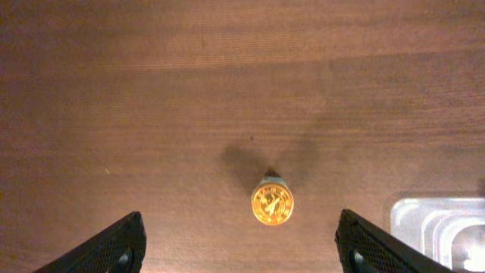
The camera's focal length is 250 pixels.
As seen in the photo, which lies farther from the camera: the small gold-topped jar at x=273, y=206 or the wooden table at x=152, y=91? The wooden table
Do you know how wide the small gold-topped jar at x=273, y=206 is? 41 mm
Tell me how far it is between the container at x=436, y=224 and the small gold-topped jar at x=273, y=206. 181 mm
